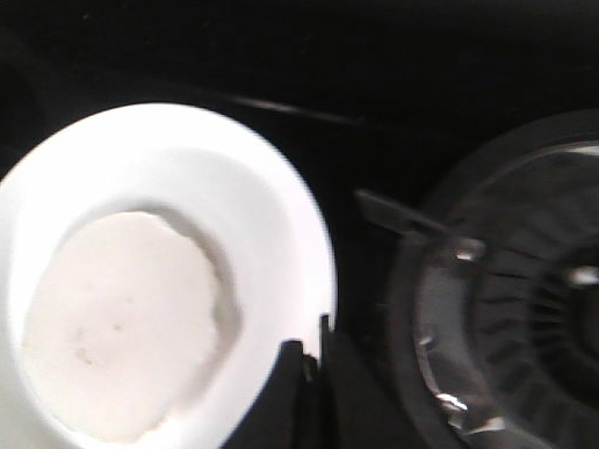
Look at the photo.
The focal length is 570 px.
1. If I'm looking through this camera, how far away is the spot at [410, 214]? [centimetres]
Estimated at 23.2cm.
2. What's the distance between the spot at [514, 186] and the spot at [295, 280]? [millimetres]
That's roughly 104mm.
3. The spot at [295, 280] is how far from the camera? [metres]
Looks like 0.259m.
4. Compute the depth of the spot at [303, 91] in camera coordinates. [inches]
11.3in or so.
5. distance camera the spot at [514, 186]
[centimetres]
The spot at [514, 186] sits about 24.7cm away.
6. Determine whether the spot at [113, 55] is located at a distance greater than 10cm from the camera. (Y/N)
Y.
